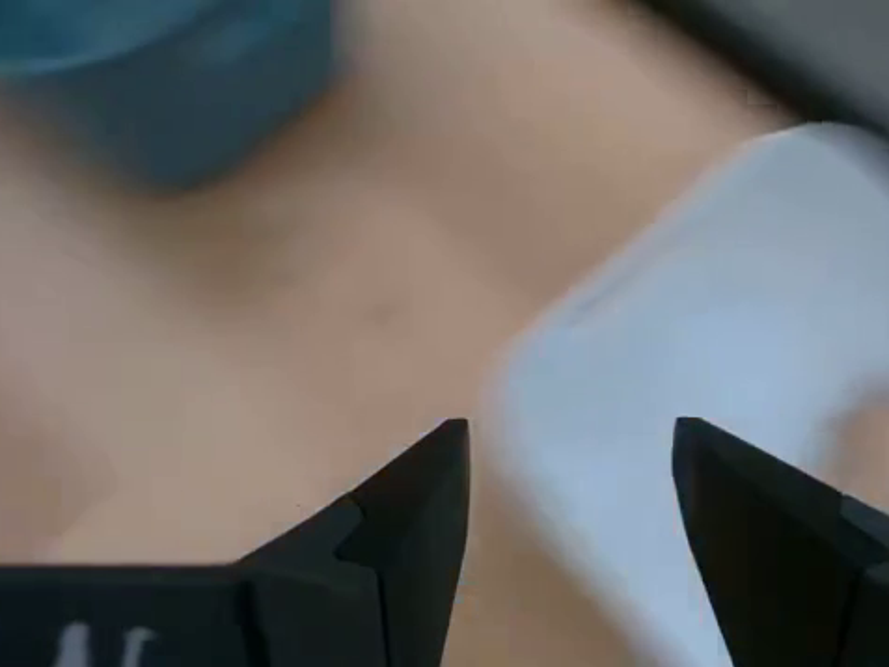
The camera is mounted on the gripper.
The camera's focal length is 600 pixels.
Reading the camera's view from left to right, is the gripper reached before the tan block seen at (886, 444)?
yes

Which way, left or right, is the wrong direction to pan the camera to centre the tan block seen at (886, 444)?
left

